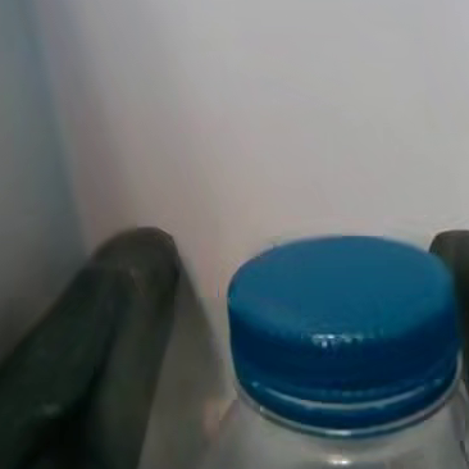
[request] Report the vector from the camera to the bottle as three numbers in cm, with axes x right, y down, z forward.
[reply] 1.0, 2.7, 6.4
